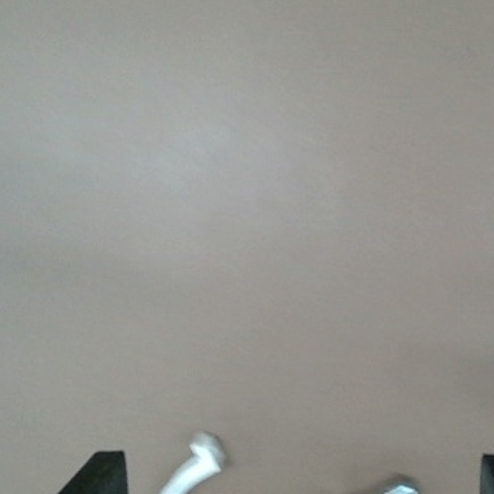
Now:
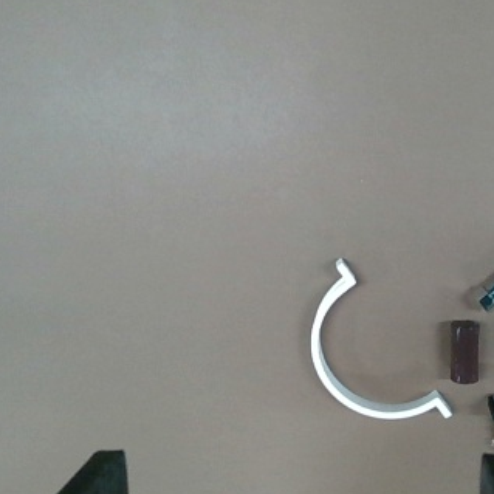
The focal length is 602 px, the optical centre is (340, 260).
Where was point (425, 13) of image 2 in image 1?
[345, 179]
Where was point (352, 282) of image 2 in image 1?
[214, 464]
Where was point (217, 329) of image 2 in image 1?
[63, 479]
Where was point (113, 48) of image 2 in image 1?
[5, 156]
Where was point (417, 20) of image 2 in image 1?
[335, 186]
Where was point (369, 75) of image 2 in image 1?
[272, 235]
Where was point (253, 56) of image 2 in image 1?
[149, 191]
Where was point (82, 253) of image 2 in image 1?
out of view
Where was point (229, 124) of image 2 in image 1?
[113, 260]
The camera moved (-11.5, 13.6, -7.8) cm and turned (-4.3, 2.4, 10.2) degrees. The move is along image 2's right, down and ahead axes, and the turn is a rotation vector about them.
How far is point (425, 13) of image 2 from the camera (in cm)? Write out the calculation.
In image 1: (345, 179)
Lens distortion: small
Corrected for the turn = (345, 179) rotated by (4.3, -2.4, -10.2) degrees = (301, 135)
Shift in x = 301 - 425 = -124 px
Pixels from centre = 301 - 340 = -39 px
Depth = (focal length × move right - pixels from centre × move ahead) / shift = (602 × (-11.5) - (-39) × (-7.8)) / (-124) = (-6923 - 304.2) / (-124) = -7227.2 / (-124) = 58.3 cm
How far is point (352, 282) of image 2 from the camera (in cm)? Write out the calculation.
In image 1: (214, 464)
Lens distortion: small
Corrected for the turn = (214, 464) rotated by (4.3, -2.4, -10.2) degrees = (225, 437)
Shift in y = 437 - 282 = 155 px
Pixels from centre = 437 - 260 = 177 px
Depth = (focal length × move down - pixels from centre × move ahead) / shift = (602 × 13.6 - 177 × (-7.8)) / 155 = (8187.2 - (-1380.6)) / 155 = 9567.8 / 155 = 61.7 cm
